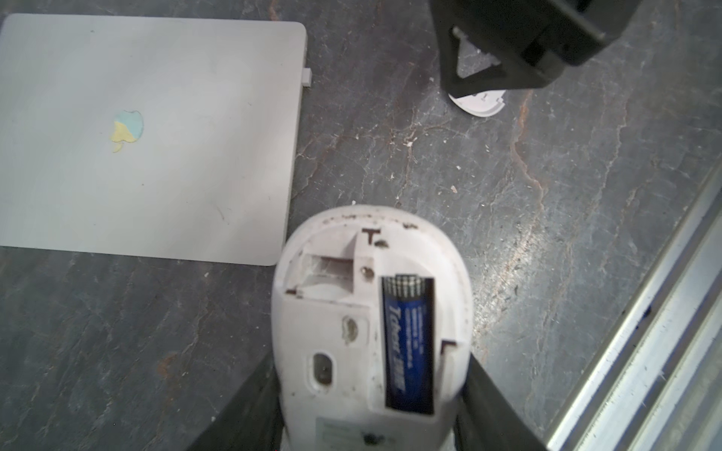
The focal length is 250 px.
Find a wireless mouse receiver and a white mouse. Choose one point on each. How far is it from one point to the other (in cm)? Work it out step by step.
Wireless mouse receiver: pixel (308, 77), depth ≈ 23.2 cm
White mouse: pixel (371, 312), depth ≈ 6.8 cm
Gap across the image ≈ 15.6 cm
Depth gap = 23.2 − 6.8 = 16.4 cm
Distance = √(gap across the image² + depth gap²) = √(15.6² + 16.4²) = 22.6 cm
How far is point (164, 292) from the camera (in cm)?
21.5
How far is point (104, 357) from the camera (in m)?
0.21
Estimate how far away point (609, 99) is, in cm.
22.6
